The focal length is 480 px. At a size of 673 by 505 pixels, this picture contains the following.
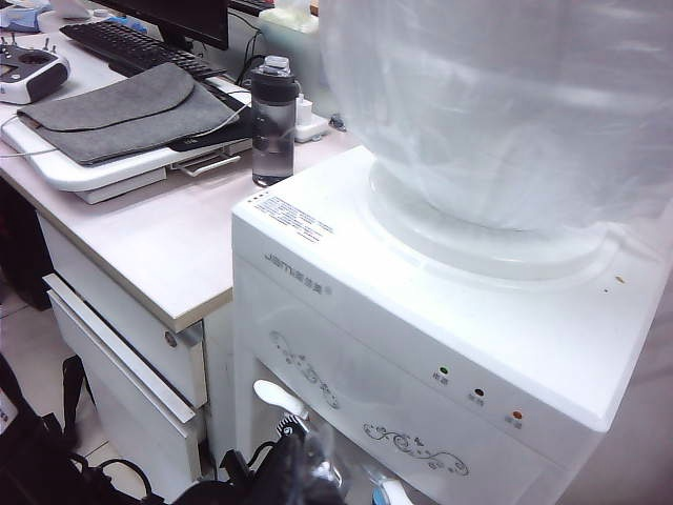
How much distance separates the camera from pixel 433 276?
0.334 m

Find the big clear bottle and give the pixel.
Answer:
[494,105]

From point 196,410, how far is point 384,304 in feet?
1.567

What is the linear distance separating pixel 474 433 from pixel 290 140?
0.591 metres

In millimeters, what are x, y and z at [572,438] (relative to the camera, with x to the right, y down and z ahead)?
(126, 102, 263)

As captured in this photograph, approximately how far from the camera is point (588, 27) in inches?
8.39

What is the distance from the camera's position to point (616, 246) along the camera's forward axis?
0.384m

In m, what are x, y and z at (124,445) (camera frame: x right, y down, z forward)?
(-0.467, 0.417, 1.030)

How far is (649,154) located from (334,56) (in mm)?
199

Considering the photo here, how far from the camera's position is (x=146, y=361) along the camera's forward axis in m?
0.738

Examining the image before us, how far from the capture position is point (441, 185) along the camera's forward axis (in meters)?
0.301

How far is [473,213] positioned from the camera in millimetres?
318

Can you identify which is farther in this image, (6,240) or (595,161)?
(6,240)

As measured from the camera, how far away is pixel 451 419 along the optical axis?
1.023ft

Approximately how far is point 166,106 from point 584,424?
81.7cm

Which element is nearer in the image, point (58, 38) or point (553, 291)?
point (553, 291)

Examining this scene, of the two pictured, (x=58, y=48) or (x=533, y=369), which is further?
(x=58, y=48)

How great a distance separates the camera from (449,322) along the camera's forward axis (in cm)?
30.1
